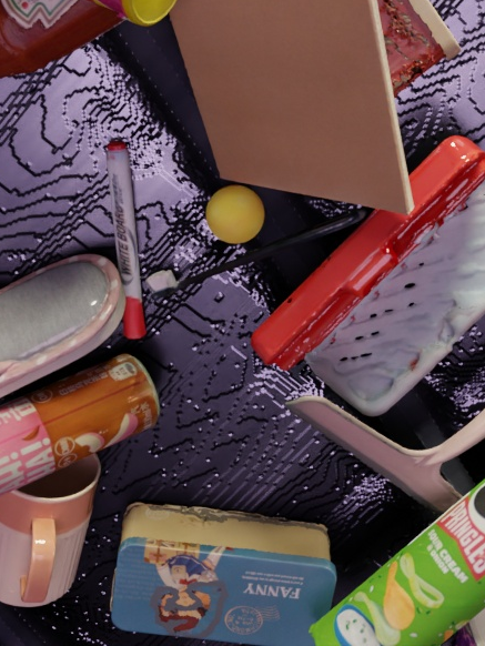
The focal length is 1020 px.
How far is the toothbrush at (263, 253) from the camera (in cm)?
68.9
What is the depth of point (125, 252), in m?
0.710
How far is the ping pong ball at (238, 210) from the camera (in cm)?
69.7
